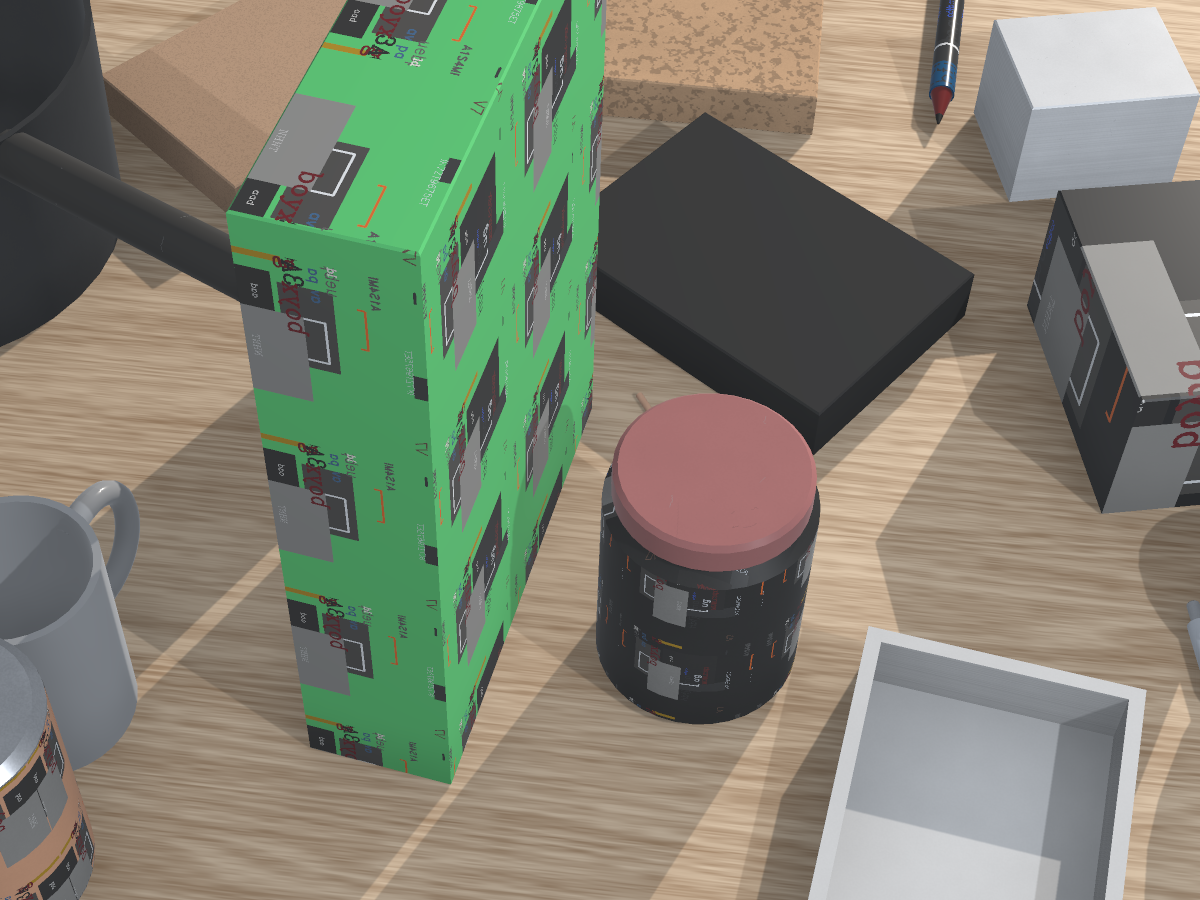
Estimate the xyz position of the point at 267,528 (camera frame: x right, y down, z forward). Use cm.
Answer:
(-14.3, 3.4, 89.0)

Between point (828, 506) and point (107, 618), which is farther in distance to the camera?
point (828, 506)

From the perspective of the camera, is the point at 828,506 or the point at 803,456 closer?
the point at 803,456

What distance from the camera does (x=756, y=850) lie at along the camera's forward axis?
31.43 inches

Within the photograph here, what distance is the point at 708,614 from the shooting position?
767 millimetres

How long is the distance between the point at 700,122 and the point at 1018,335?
188mm

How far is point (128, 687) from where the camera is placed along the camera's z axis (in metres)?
0.817

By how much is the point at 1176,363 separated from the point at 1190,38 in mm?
324

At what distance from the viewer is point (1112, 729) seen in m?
0.828

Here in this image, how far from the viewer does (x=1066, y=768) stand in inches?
32.34

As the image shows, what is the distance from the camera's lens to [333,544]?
707 millimetres

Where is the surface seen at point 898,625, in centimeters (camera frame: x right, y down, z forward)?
(12.5, 7.4, 86.7)

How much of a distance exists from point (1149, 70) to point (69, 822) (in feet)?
2.014

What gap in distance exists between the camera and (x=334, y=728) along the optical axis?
2.637 ft

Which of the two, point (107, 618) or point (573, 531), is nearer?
point (107, 618)

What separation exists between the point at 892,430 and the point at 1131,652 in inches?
5.84

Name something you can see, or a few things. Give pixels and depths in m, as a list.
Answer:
- box (714, 61): 1.053 m

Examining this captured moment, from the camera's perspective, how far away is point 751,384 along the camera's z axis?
0.922 metres
